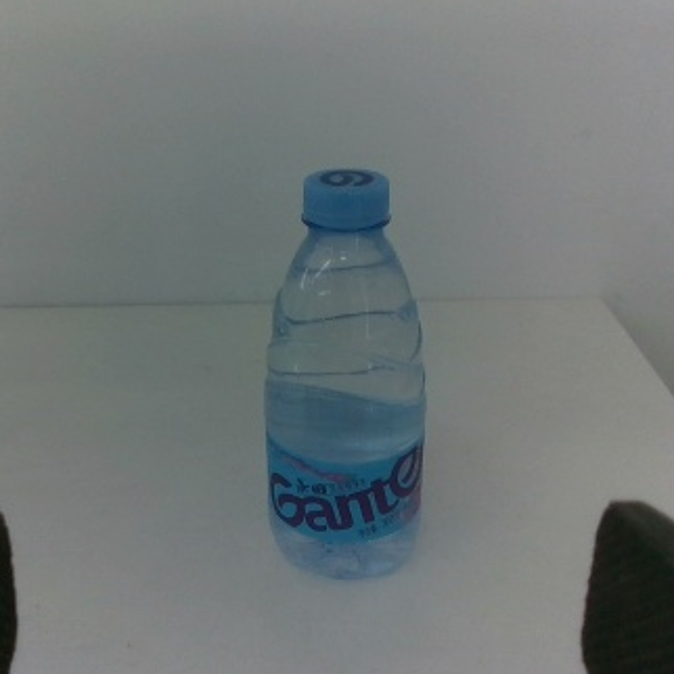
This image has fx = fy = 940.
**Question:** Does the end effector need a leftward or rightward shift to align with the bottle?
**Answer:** right

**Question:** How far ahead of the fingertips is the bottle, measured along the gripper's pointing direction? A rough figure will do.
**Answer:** 0.23 m

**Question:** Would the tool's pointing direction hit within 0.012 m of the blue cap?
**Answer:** no

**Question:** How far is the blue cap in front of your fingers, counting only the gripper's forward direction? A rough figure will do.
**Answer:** 0.23 m

